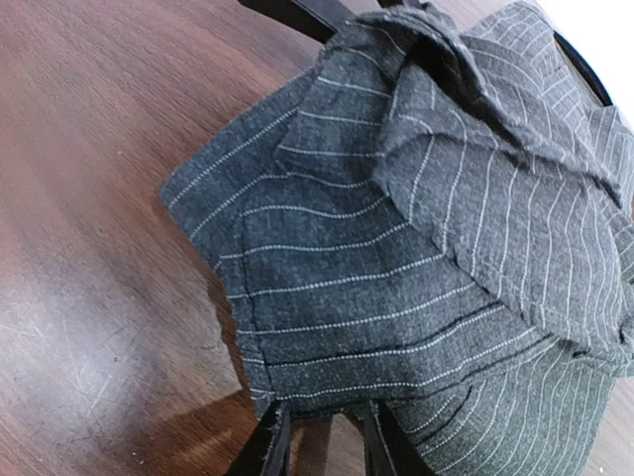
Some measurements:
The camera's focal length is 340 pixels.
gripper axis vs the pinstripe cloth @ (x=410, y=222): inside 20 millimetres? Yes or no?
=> no
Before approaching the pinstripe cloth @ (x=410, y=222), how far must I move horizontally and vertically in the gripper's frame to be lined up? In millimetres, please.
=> It's 23 millimetres right and 53 millimetres up.
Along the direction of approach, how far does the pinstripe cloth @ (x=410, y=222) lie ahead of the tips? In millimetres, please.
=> 24 millimetres in the pointing direction.
